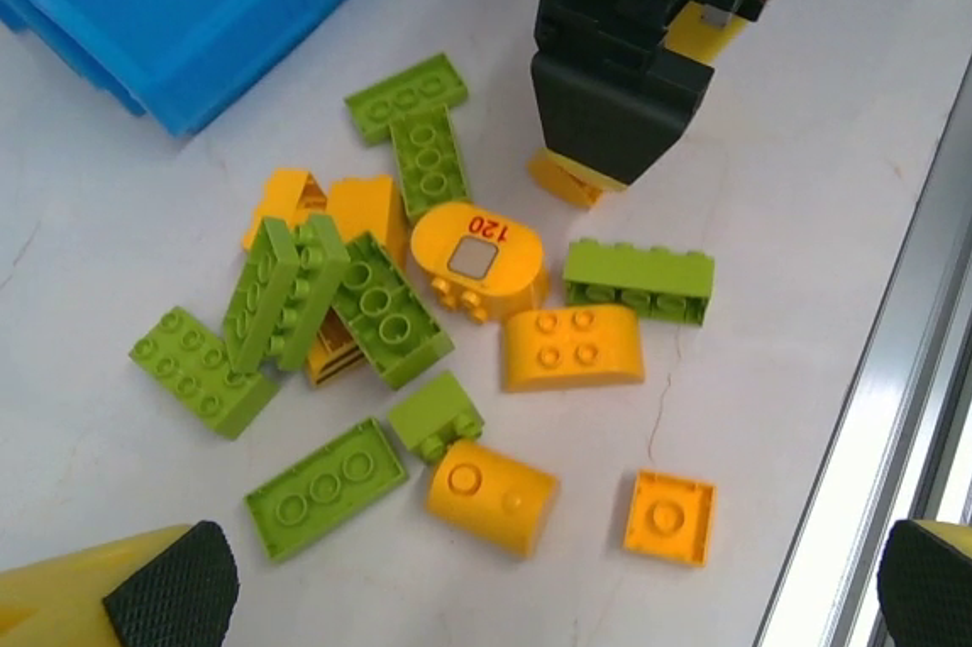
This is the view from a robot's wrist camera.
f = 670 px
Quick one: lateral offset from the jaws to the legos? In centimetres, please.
5.3 to the left
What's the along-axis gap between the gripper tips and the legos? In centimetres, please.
18.1
